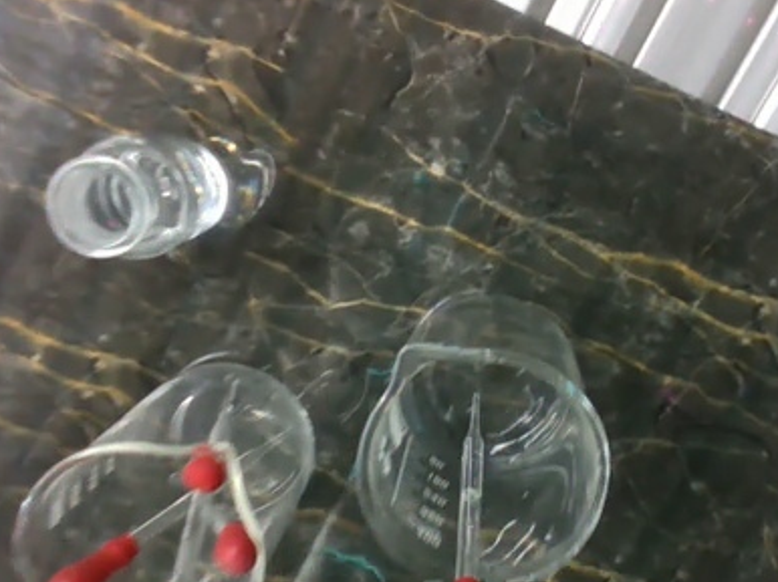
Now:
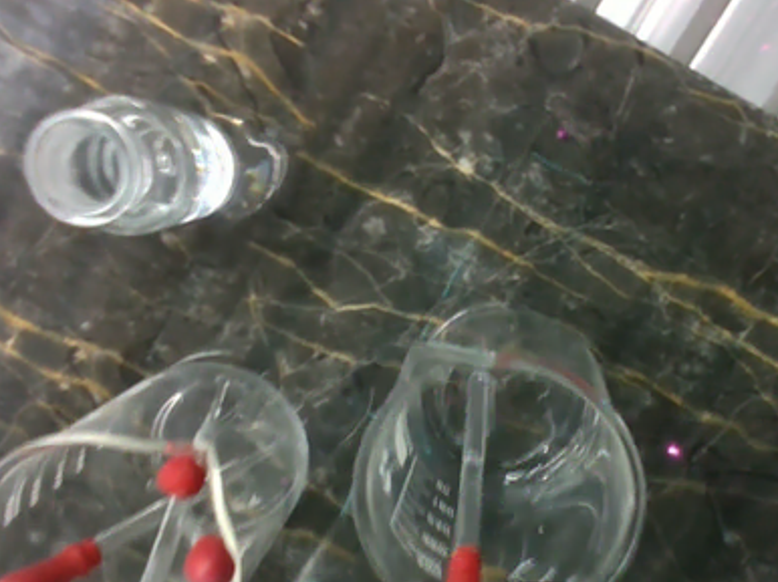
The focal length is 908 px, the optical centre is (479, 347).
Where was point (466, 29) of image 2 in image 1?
[429, 45]
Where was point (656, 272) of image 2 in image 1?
[615, 253]
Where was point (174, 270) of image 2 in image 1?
[180, 282]
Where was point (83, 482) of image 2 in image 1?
[114, 482]
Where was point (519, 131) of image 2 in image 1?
[483, 135]
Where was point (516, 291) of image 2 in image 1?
[491, 278]
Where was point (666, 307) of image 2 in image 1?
[626, 283]
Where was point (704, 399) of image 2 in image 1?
[665, 364]
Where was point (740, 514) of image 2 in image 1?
[704, 465]
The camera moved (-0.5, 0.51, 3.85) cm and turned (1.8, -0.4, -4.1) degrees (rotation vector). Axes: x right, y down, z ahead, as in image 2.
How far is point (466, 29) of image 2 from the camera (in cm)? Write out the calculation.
Match in image 1: (429, 45)
Lens distortion: small
Corrected for the turn = (429, 45) rotated by (-1.8, 0.4, 4.1) degrees = (456, 74)
Disparity in y = 74 - 29 = 45 px
Pixels from centre = 74 - 347 = -273 px
Depth = (focal length * move down - pixels from centre * move ahead) / disparity = (908 * 0.51 - (-273) * 3.85) / 45 = (463.08 - (-1051.05)) / 45 = 1514.13 / 45 = 33.6 cm
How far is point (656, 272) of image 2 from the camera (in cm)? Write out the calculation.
Match in image 1: (615, 253)
Lens distortion: small
Corrected for the turn = (615, 253) rotated by (-1.8, 0.4, 4.1) degrees = (626, 292)
Disparity in x = 626 - 656 = -30 px
Pixels from centre = 626 - 479 = 147 px
Depth = (focal length * move right - pixels from centre * move ahead) / disparity = (908 * (-0.5) - 147 * 3.85) / (-30) = (-454 - 565.95) / (-30) = -1019.95 / (-30) = 34.0 cm
